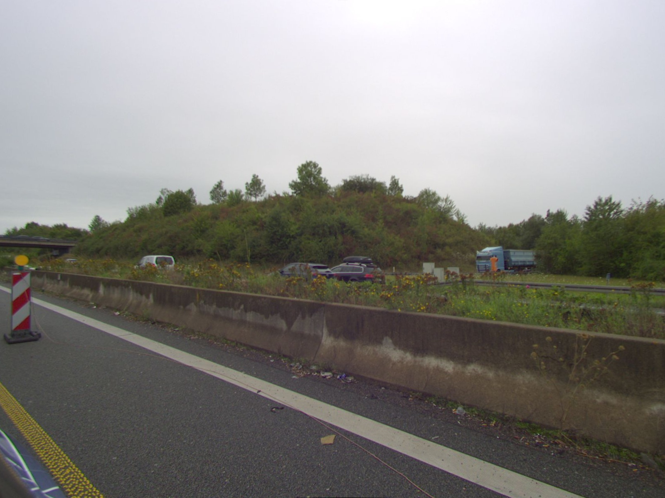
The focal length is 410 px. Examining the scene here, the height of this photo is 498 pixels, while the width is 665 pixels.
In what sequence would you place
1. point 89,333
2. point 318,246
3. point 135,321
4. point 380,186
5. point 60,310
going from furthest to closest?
point 380,186, point 318,246, point 60,310, point 135,321, point 89,333

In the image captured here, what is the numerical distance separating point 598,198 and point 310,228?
118 feet

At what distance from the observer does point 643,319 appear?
3.49m

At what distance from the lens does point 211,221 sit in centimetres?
7550

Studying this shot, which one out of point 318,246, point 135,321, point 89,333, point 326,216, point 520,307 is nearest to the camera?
point 520,307

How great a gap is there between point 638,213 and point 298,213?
46.4m

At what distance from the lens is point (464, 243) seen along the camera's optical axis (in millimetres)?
68096

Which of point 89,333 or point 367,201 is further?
point 367,201

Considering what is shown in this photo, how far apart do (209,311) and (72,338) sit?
8.02 feet

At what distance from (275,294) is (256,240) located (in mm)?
54642

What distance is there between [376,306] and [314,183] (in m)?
72.3

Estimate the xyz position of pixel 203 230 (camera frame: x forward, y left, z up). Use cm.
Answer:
(7047, 2169, 301)

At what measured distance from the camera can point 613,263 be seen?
3711 centimetres

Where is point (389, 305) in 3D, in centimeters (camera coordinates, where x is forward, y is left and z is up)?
(539, -75, -72)

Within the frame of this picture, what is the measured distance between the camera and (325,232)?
5966cm

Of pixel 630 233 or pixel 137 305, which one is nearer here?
pixel 137 305

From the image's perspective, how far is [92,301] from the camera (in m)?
12.8

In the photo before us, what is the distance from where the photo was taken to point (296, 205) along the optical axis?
68829 mm

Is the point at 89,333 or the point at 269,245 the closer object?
the point at 89,333

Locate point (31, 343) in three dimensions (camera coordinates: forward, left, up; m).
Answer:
(7.25, 5.12, -1.58)

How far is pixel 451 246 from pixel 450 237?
1886mm

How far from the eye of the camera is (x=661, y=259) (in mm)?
31684

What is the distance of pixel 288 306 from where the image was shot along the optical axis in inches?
237
